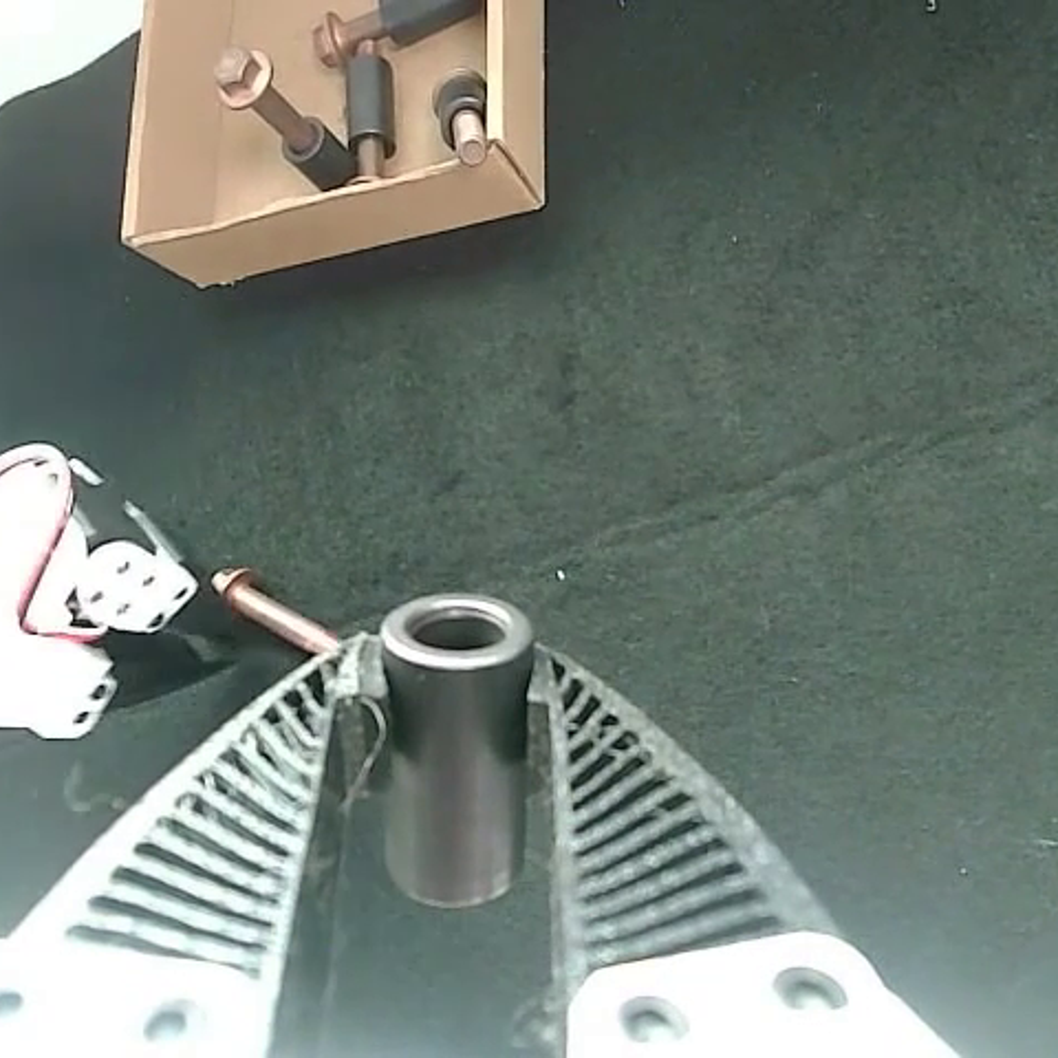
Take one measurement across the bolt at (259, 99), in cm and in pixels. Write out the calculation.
Real size ~ 4.2 cm
Edges: (226, 51), (296, 153)
Apparent size = sqrt((296 - 226)**2 + (153 - 51)**2) = 124 px
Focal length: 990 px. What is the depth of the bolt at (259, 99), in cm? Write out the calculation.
Depth = focal length * real size / apparent size = 990 * 4.2 / 124 = 33.5 cm
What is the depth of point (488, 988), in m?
0.289
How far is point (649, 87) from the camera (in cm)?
33.6
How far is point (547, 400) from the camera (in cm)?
32.5
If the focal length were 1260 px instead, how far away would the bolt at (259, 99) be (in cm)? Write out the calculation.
Depth = focal length * real size / apparent size = 1260 * 4.2 / 124 = 42.7 cm
